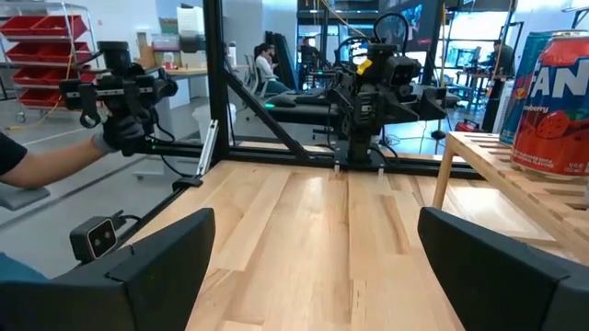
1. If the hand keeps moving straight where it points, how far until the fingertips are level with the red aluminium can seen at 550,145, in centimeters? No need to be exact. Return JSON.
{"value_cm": 16}
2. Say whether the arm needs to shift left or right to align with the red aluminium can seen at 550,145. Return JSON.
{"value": "right"}
